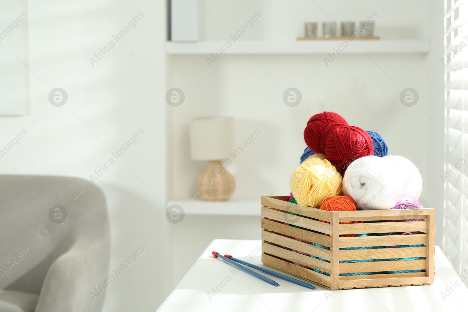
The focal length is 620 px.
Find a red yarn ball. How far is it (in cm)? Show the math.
Pixel: (346, 145)
Edges: (325, 150), (371, 139)
Size in the image = √((371 − 325)² + (150 − 139)²) = 47 px
True size ≈ 9.8 cm
Depth = focal length × true size / size in the image = 620 × 9.8 / 47 = 129.3 cm
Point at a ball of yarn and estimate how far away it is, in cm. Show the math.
Pixel: (373, 183)
Edges: (344, 174), (402, 191)
Size in the image = √((402 − 344)² + (191 − 174)²) = 60 px
True size ≈ 11.7 cm
Depth = focal length × true size / size in the image = 620 × 11.7 / 60 = 120.9 cm
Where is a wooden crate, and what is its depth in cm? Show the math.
Pixel: (332, 258)
Edges: (261, 235), (433, 253)
Size in the image = √((433 − 261)² + (253 − 235)²) = 173 px
True size ≈ 34.6 cm
Depth = focal length × true size / size in the image = 620 × 34.6 / 173 = 124.0 cm
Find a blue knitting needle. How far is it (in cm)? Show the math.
Pixel: (271, 272)
Edges: (224, 255), (316, 288)
Size in the image = √((316 − 224)² + (288 − 255)²) = 98 px
True size ≈ 20.1 cm
Depth = focal length × true size / size in the image = 620 × 20.1 / 98 = 127.2 cm
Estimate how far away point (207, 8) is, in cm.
239.0
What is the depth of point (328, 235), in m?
1.227
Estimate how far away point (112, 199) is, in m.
2.312
